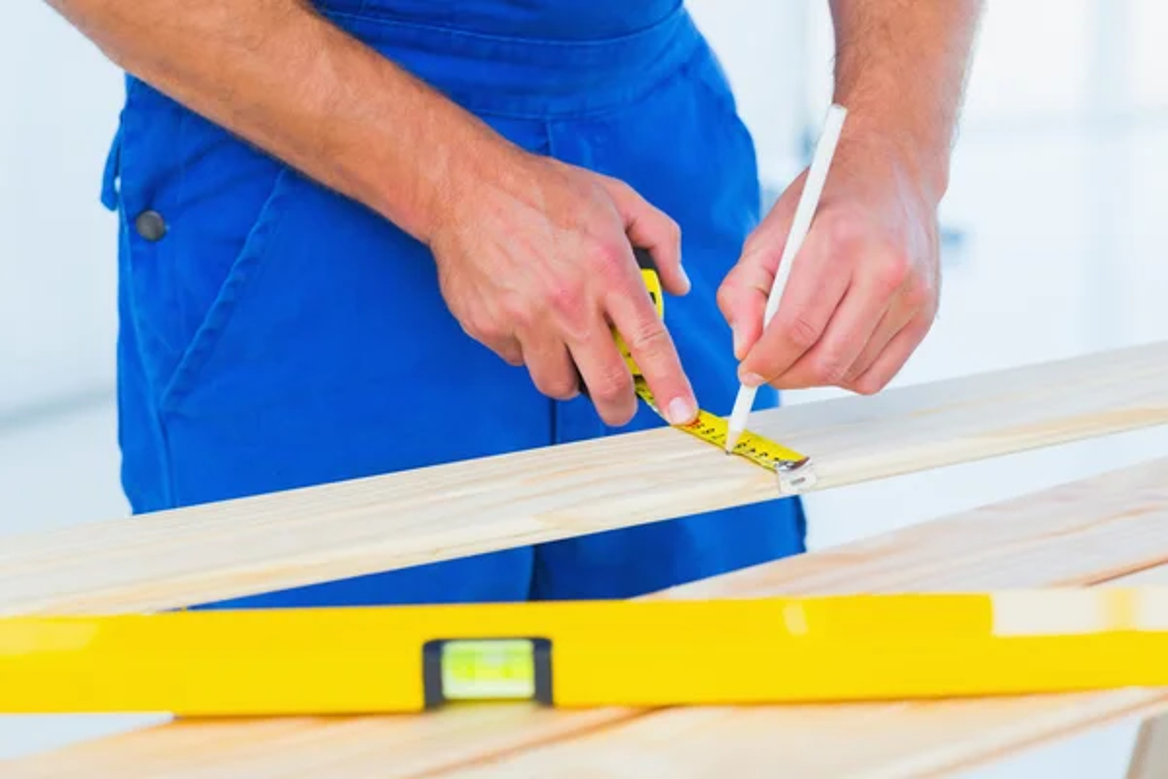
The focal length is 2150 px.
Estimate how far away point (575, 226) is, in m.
1.032
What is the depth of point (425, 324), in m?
1.130
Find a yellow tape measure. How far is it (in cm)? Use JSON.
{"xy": [711, 423], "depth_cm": 106.8}
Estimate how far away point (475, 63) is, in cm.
112.4
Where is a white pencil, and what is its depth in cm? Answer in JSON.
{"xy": [789, 254], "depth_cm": 100.3}
